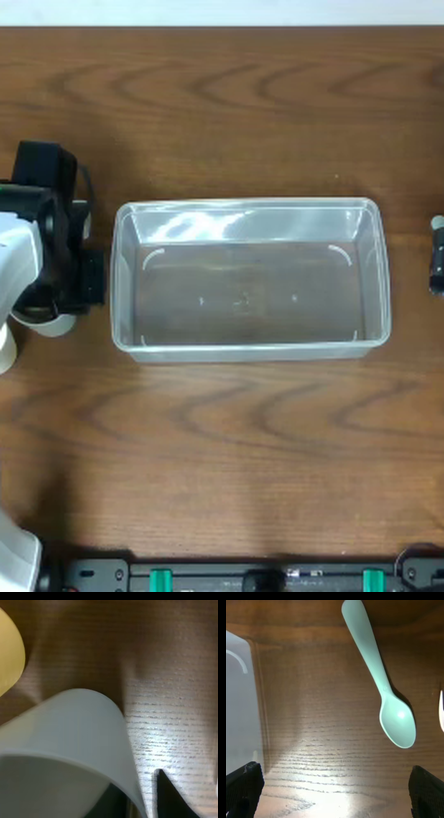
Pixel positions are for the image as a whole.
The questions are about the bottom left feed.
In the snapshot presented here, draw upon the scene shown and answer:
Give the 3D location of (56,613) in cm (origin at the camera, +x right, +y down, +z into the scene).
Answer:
(-3.0, -5.6, 12.1)

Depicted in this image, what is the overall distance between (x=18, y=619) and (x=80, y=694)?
0.057 m

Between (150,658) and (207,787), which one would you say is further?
(207,787)

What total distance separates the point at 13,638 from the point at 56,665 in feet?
0.087

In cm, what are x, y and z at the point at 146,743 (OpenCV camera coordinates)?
(2.9, 2.7, 14.8)

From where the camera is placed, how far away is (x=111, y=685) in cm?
13.4

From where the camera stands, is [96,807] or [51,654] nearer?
[96,807]

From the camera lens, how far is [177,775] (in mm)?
157

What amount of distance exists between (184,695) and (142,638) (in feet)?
0.155

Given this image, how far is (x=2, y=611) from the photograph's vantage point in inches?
4.81

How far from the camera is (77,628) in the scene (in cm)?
12.2

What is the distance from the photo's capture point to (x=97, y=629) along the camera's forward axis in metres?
0.121

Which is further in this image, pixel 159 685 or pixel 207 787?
pixel 207 787

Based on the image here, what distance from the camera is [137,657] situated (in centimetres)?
12.4

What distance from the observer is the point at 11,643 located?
0.117m

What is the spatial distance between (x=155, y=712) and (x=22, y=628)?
100 millimetres

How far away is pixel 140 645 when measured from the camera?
0.397ft
